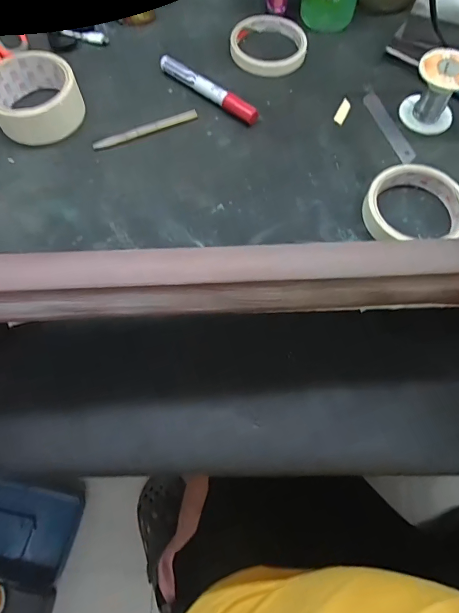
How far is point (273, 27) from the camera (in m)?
0.463
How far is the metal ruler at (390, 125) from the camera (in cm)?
42.7
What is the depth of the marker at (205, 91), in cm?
43.9
